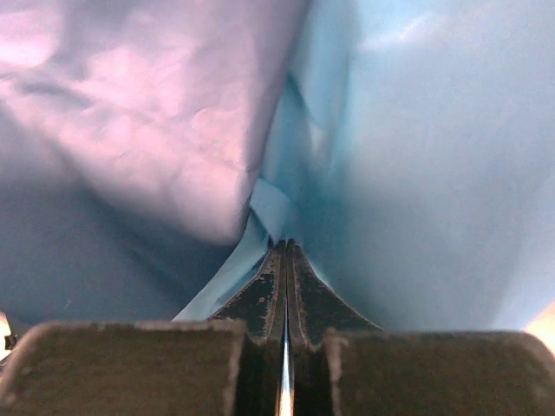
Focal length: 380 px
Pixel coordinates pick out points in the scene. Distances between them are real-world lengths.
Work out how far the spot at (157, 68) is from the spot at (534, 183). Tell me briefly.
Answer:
14.2cm
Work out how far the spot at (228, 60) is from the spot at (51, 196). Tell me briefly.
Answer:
12.2cm
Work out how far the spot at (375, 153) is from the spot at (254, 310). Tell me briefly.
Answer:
5.8cm
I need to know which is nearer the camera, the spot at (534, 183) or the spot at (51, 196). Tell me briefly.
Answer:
the spot at (534, 183)
